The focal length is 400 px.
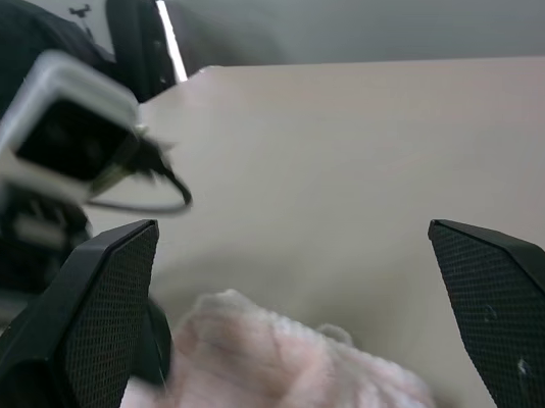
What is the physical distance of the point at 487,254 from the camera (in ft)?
0.266

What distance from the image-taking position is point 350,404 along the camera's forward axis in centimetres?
20.3

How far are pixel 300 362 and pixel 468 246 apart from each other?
0.538 feet

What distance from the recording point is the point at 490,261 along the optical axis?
80 mm

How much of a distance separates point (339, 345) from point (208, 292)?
0.105m

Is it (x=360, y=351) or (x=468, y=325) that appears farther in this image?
(x=360, y=351)

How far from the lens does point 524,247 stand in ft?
0.252

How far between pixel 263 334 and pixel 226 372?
0.032m

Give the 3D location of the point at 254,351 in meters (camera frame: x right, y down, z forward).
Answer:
(-0.011, 0.087, 0.240)

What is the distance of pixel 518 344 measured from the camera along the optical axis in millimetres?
72

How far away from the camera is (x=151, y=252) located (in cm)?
9.7

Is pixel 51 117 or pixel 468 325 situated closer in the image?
pixel 468 325

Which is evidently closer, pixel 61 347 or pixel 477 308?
pixel 61 347

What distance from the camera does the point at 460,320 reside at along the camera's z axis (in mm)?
92

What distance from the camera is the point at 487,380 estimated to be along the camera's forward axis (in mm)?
82

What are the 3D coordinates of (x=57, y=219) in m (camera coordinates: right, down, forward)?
(-0.098, 0.007, 0.179)

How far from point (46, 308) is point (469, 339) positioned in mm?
82

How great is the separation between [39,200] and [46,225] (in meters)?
0.013

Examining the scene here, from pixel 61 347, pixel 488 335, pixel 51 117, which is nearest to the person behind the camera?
pixel 61 347

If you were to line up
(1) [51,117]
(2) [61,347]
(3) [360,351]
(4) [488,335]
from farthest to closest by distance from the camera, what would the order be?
(3) [360,351] > (1) [51,117] > (4) [488,335] > (2) [61,347]

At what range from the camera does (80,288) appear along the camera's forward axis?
64 millimetres

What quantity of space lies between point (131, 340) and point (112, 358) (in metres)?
0.010

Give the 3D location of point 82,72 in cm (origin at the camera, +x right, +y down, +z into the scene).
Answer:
(-8.4, -5.8, 17.1)
